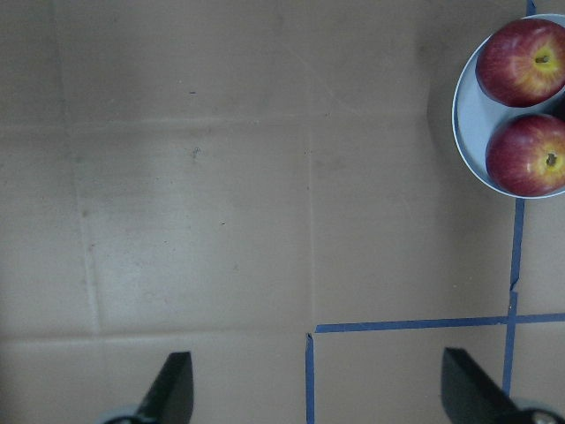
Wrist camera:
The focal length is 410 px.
The distance from the camera to pixel x=360, y=140 is 0.434 m.
Relative to the camera, pixel x=290, y=200 sits at a depth of 0.444 m.
As far as I can tell, pixel x=273, y=113 is 0.427 m from the camera.
The picture puts pixel x=363, y=397 at a depth of 0.487 m.
The picture puts pixel x=332, y=386 at a depth of 0.483 m.
The estimated depth of pixel x=403, y=230 from the camera is 0.453 m.
